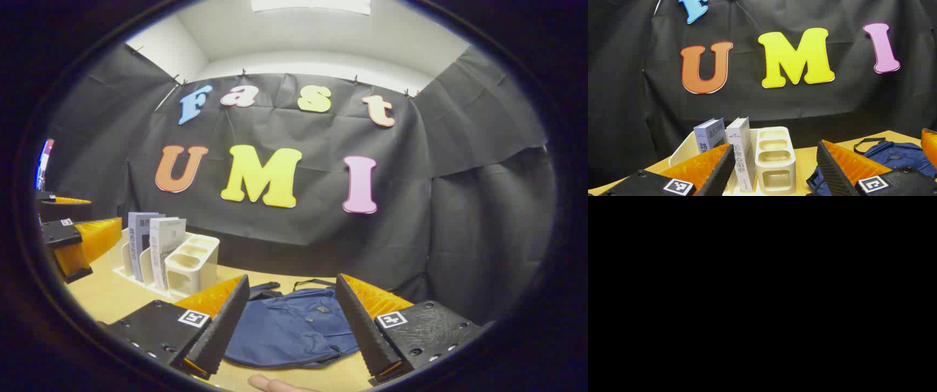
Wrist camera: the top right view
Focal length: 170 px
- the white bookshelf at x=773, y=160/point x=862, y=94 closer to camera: The white bookshelf at x=773, y=160.
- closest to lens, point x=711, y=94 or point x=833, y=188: Point x=833, y=188.
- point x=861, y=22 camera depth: 65 cm.
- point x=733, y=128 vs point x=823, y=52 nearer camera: Point x=733, y=128.
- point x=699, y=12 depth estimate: 80 cm.
